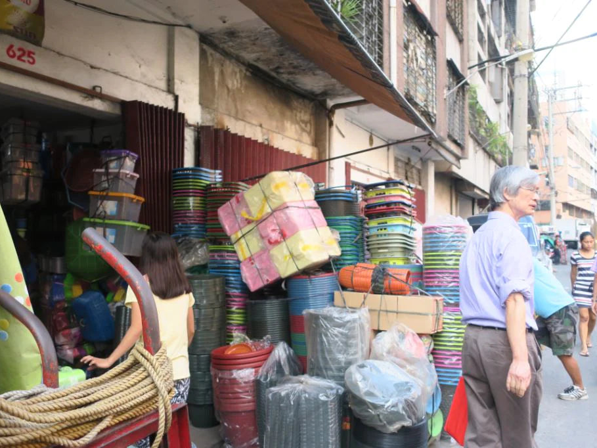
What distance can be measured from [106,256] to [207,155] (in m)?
5.13

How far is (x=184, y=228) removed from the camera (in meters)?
5.83

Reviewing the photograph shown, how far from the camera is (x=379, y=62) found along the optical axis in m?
8.56

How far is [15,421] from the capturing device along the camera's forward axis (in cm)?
106

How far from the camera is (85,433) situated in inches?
46.1

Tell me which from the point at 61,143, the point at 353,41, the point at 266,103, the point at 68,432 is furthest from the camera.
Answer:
the point at 266,103

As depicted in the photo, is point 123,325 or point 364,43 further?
point 364,43

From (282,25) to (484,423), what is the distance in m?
3.46

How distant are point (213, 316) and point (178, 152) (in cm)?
217

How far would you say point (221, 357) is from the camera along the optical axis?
14.1 ft

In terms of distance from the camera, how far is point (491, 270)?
3.01 m

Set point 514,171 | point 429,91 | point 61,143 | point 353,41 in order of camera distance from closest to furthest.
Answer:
point 514,171 → point 353,41 → point 61,143 → point 429,91

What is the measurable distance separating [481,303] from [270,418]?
1806 mm

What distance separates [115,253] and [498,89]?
26488 millimetres

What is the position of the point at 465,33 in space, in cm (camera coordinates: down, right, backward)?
(-650, 570, -1697)

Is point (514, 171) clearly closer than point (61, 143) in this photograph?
Yes

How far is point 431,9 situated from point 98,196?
10.6 m

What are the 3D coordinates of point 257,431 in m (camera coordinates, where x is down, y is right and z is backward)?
(1.77, -0.35, -4.24)

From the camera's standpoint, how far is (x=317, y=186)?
7386 millimetres

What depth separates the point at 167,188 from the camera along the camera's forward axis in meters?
5.83

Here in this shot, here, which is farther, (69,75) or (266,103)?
(266,103)

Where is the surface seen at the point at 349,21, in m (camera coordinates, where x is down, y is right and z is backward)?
(-2.66, 0.66, -6.52)

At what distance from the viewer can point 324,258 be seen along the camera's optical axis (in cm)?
487
